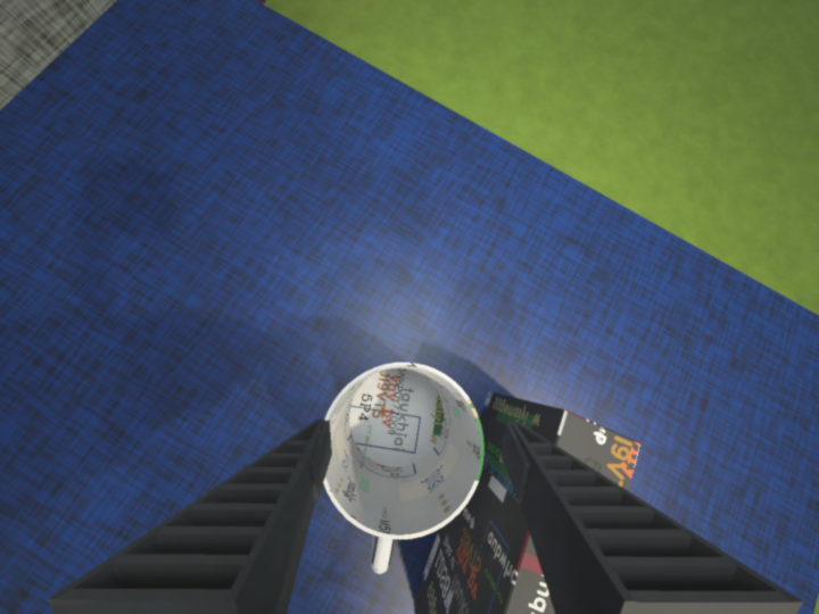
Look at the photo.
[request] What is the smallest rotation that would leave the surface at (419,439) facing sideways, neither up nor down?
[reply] Approx. 90°.
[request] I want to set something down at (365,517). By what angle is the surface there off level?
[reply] Approx. 89°.
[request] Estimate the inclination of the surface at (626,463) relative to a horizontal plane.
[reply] Approx. 0°.
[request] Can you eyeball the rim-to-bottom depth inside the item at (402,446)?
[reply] Approx. 9.6 cm.
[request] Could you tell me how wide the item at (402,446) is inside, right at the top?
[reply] Approx. 7.9 cm.
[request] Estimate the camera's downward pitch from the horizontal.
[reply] Approx. 78°.
